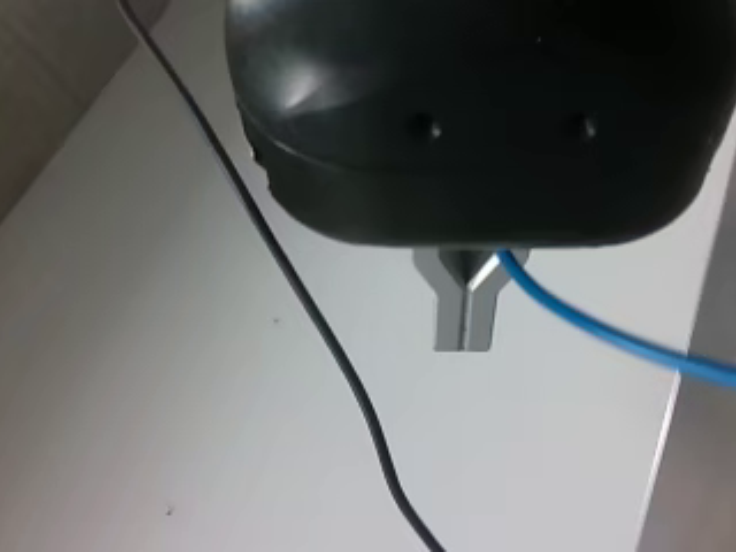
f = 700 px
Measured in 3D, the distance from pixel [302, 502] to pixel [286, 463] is 3.3in.
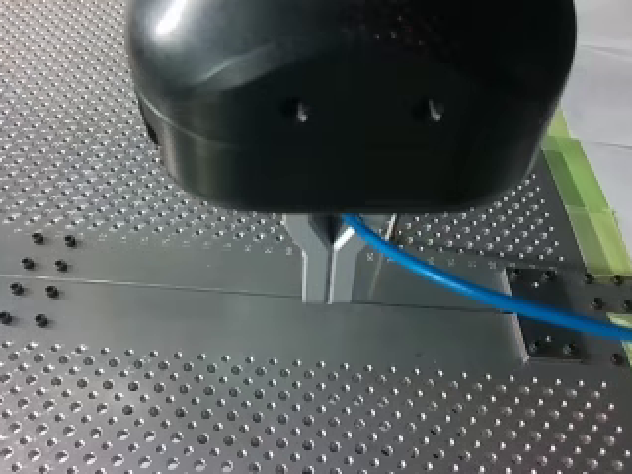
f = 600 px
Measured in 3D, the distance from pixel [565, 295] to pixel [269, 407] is 11.9in.
